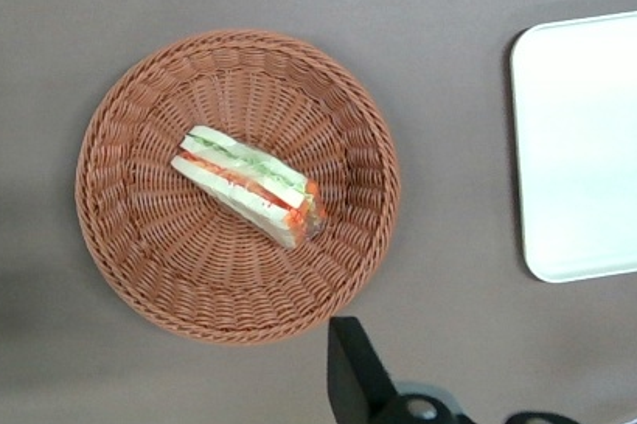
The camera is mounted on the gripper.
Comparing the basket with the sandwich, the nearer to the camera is the sandwich.
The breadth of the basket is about 11.6 inches.
